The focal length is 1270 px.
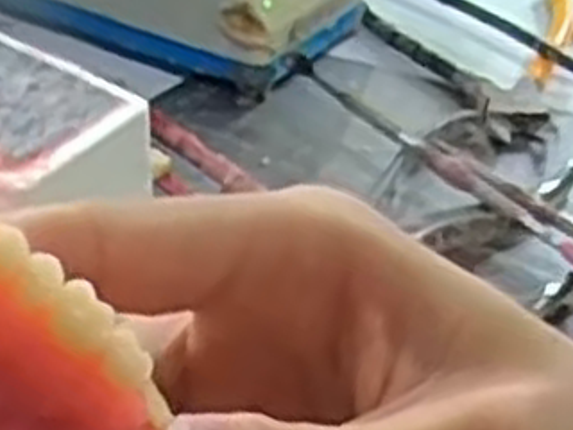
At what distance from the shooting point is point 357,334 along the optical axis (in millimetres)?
207

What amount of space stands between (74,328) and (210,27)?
0.327m

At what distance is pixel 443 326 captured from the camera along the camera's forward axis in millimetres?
204

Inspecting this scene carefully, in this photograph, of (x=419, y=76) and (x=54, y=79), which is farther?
(x=419, y=76)

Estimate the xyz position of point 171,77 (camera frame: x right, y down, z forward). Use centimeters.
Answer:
(-4.7, -5.5, 51.0)

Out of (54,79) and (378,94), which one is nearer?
(54,79)

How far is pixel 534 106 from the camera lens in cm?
48.7

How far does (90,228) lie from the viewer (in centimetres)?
19.6

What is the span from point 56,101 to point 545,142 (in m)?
0.201

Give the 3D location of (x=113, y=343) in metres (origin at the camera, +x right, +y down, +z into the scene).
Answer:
(-0.023, 0.017, 0.170)

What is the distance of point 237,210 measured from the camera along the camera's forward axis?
0.204 meters

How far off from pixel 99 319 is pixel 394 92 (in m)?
0.366

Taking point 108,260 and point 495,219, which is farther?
point 495,219

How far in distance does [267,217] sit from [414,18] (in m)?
0.389

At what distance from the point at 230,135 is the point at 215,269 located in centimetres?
27.5

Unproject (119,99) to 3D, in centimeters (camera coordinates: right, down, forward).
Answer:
(-4.8, -3.3, 36.1)

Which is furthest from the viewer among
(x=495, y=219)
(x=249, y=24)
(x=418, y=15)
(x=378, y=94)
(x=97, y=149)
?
(x=418, y=15)

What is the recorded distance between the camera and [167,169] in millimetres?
432

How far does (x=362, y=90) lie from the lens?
52.5 centimetres

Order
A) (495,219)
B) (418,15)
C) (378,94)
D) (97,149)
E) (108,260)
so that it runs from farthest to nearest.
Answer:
(418,15), (378,94), (495,219), (97,149), (108,260)

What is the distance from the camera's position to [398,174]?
446mm

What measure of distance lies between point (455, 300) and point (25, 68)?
19.5 centimetres

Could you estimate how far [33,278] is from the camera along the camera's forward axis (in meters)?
0.166
